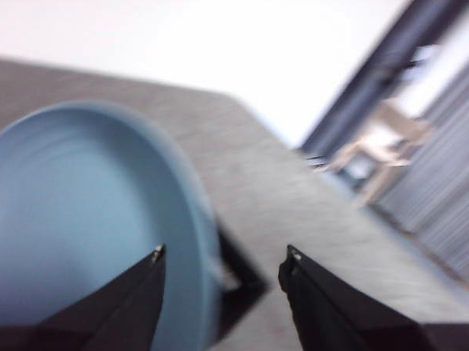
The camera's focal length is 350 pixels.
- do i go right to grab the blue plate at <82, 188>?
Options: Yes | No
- No
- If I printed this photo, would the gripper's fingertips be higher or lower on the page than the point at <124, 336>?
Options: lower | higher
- higher
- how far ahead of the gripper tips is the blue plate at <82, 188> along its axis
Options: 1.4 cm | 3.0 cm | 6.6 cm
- 6.6 cm
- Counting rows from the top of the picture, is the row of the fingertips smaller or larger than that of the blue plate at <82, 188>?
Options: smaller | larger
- larger
